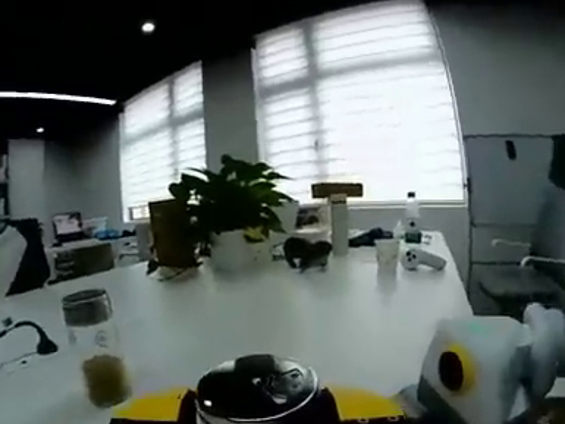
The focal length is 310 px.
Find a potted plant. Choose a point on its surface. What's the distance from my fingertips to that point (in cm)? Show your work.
Where the fingertips would meet: at (255, 372), depth ≈ 12.4 cm
Potted plant: at (232, 200), depth ≈ 94.0 cm
Ahead = object depth - fingertip depth = 94.0 - 12.4 = 81.6 cm
Right of the fingertips ≈ -8.5 cm
Down from the fingertips ≈ -21.7 cm
Distance = √(ahead² + right² + down²) = √(81.6² + (-8.5)² + (-21.7)²) = 84.9 cm
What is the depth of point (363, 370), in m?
0.335
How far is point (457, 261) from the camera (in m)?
1.918
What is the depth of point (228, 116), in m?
2.835
